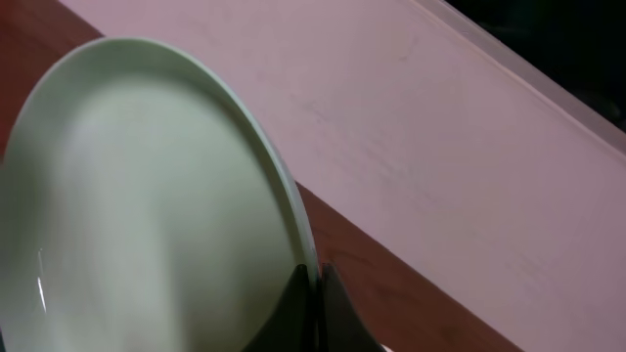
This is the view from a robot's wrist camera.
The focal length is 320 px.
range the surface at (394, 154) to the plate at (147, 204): 445 mm
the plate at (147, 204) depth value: 139 mm
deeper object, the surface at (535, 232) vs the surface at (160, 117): the surface at (535, 232)
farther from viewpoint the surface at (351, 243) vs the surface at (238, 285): the surface at (351, 243)
